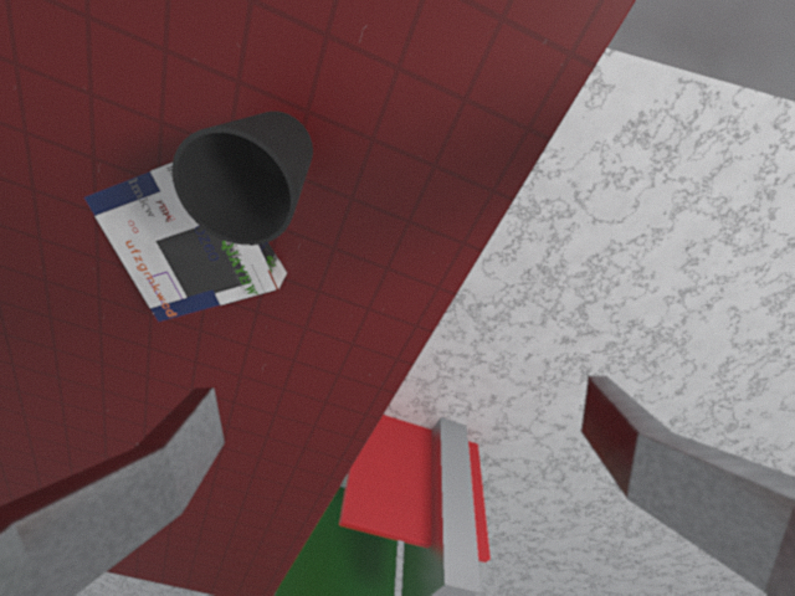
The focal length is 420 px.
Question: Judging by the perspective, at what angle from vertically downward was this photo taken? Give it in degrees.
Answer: 36

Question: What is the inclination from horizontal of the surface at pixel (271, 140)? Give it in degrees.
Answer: 84

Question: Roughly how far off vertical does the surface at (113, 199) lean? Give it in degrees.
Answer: 78

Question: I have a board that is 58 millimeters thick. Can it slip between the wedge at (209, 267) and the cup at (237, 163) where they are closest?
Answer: no

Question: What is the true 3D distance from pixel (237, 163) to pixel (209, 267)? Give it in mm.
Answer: 114

